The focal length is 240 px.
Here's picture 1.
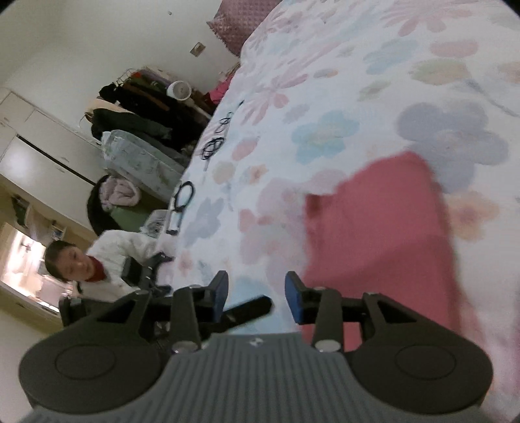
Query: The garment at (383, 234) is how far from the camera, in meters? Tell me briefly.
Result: The depth is 0.26 m.
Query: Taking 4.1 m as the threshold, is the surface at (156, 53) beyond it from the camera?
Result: no
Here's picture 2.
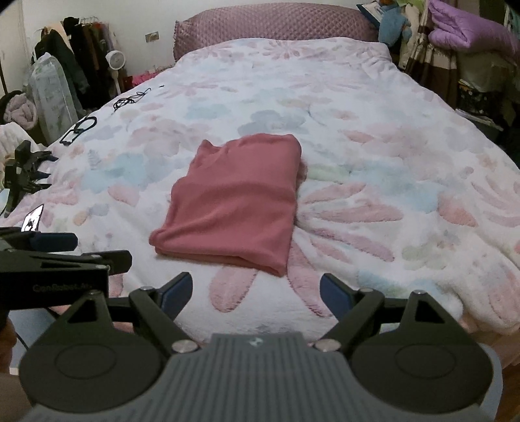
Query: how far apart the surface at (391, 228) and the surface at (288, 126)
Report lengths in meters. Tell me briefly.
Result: I get 0.39 m.
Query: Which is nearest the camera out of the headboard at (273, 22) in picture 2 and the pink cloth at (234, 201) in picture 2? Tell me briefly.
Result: The pink cloth sits closer.
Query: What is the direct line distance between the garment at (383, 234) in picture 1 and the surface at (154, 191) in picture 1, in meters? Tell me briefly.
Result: About 1.97 m apart.
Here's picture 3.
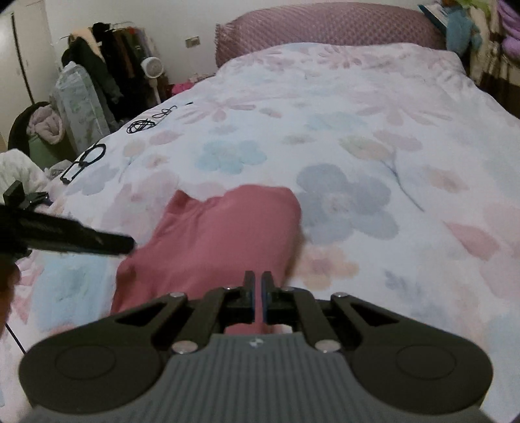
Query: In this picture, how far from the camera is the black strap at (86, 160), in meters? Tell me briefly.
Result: Maybe 0.74 m.
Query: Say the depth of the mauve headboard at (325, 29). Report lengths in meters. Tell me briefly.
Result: 1.32 m, roughly.
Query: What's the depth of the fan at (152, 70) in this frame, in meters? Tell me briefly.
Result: About 1.91 m from the camera.
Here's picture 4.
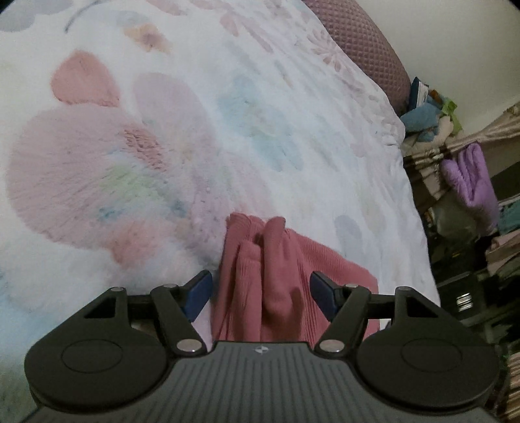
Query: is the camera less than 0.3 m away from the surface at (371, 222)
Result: no
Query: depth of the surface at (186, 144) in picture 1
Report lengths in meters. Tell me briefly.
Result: It's roughly 2.21 m from the lens.
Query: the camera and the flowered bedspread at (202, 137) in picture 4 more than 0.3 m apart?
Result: no
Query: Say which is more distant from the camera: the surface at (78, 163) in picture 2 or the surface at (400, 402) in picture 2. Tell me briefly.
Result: The surface at (78, 163) in picture 2 is more distant.
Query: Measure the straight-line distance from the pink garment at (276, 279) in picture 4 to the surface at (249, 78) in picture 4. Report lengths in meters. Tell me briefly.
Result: I get 0.32 m.
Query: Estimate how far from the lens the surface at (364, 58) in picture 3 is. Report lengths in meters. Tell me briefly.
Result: 1.09 m.
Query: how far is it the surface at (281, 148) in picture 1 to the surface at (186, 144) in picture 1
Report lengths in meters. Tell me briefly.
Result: It's about 1.91 m.
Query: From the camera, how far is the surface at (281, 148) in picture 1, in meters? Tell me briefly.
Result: Approximately 0.55 m.
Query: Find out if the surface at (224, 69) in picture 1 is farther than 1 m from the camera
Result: yes
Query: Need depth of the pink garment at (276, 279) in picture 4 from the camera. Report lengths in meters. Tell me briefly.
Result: The camera is 0.15 m from the pink garment at (276, 279) in picture 4.
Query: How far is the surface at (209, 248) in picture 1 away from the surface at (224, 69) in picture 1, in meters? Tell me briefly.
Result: Approximately 2.32 m.
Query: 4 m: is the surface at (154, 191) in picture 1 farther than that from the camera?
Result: no
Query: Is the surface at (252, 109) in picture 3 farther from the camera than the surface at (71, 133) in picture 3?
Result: no
